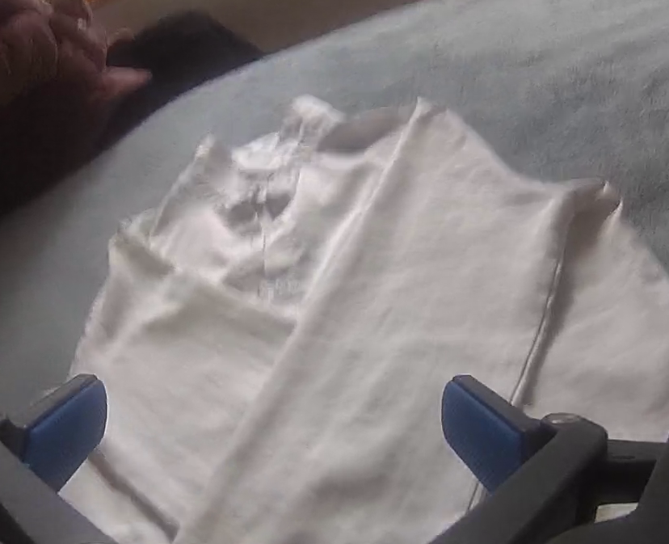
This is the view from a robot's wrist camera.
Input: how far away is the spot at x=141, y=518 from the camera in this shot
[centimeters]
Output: About 30.5 centimeters from the camera.
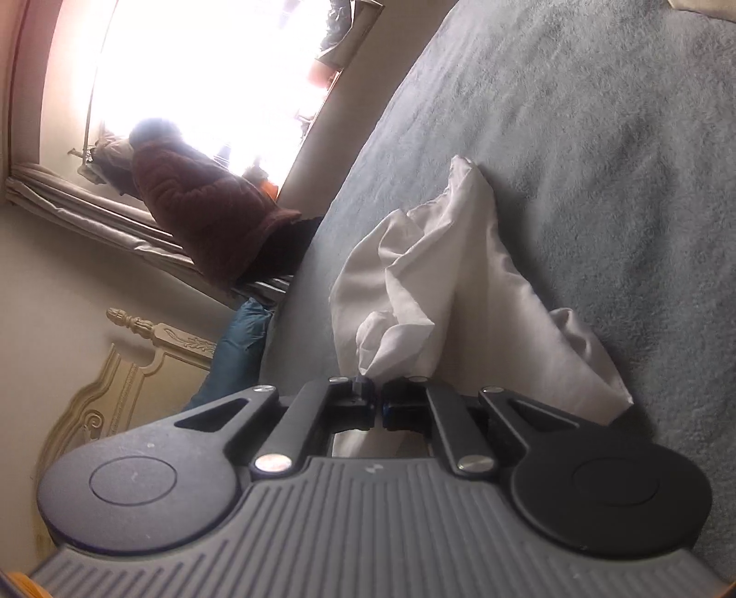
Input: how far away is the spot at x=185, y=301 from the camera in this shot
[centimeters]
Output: About 171.3 centimeters from the camera.
